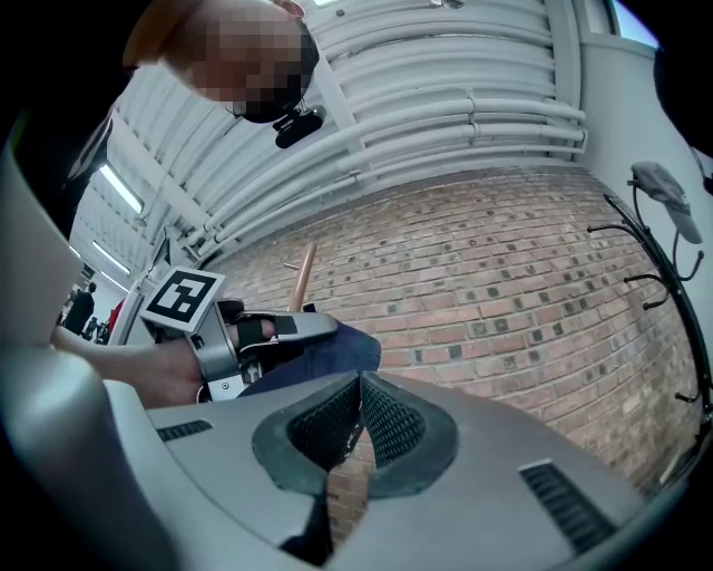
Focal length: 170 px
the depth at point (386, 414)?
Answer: 0.074 m
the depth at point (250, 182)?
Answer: 1.330 m
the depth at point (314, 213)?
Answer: 1.296 m
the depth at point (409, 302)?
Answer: 0.589 m
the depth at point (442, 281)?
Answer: 0.583 m
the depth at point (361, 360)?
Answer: 0.176 m
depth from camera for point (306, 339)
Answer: 0.158 m
